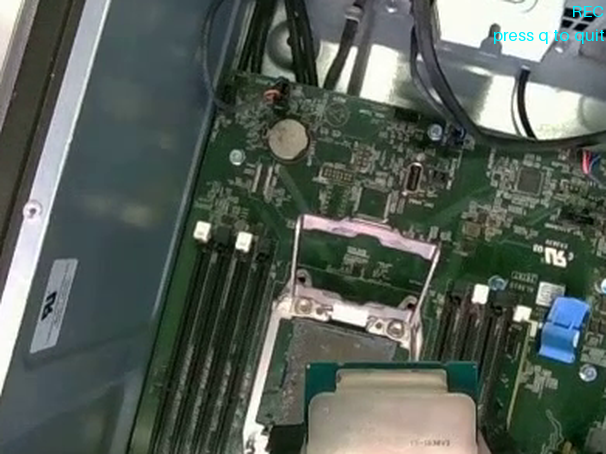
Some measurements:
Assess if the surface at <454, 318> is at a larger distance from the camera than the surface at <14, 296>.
Yes

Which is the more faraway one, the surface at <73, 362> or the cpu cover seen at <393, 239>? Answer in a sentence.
My answer is the cpu cover seen at <393, 239>.

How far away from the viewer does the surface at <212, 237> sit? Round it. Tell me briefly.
Depth: 0.30m.

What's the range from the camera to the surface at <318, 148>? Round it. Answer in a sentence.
The camera is 0.31m from the surface at <318, 148>.

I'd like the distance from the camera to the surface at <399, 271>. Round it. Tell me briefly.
Roughly 0.30m.

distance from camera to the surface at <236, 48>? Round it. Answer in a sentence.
It's roughly 0.33m from the lens.

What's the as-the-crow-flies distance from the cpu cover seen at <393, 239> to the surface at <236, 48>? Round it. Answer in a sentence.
The distance is about 0.13m.

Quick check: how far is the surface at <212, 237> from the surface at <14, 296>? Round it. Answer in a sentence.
It's about 0.14m.

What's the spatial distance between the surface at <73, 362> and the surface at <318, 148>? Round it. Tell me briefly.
Around 0.15m.

